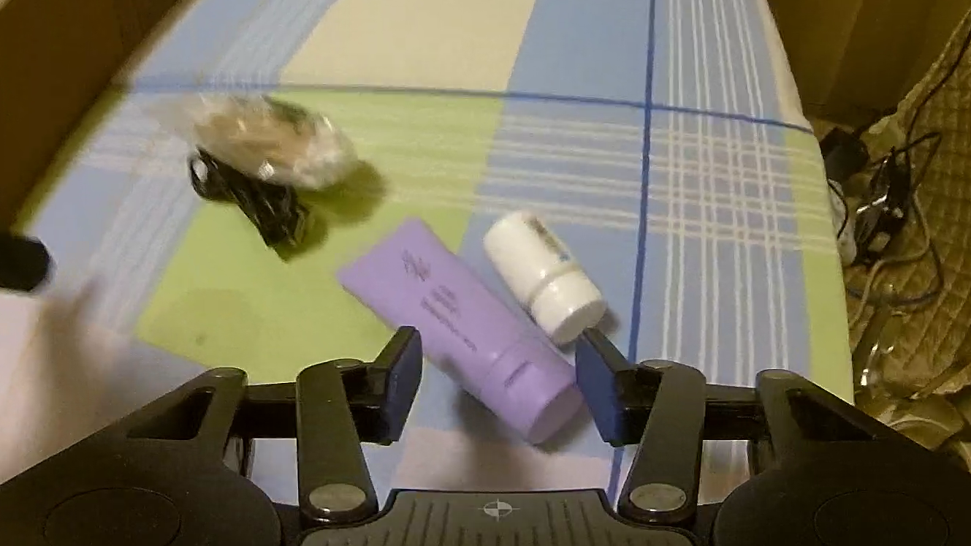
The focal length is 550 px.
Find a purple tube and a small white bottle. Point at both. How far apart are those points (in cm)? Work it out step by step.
Purple tube: at (457, 325), depth ~ 18.4 cm
Small white bottle: at (546, 278), depth ~ 18.8 cm
Difference in the image plane ~ 3.4 cm
Depth difference = 18.8 - 18.4 = 0.4 cm
Distance = sqrt(difference in the image plane**2 + depth difference**2) = sqrt(3.4**2 + 0.4**2) = 3.4 cm
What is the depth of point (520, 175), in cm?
25.0
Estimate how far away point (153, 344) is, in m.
0.21
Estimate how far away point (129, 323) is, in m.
0.22
